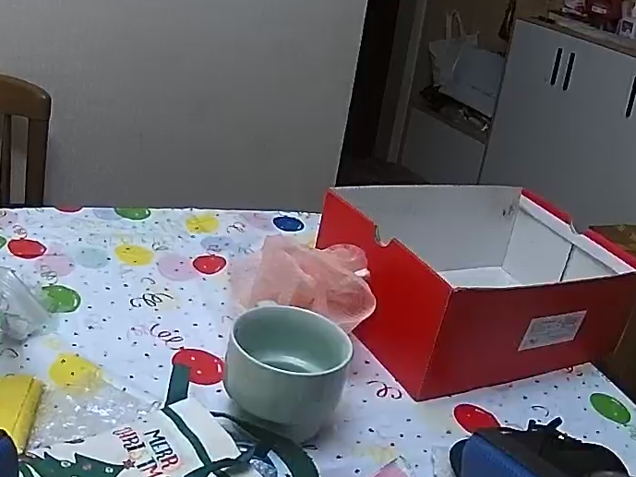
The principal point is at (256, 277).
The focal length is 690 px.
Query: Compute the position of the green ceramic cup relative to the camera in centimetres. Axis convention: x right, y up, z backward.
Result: (2.1, -6.5, -45.2)
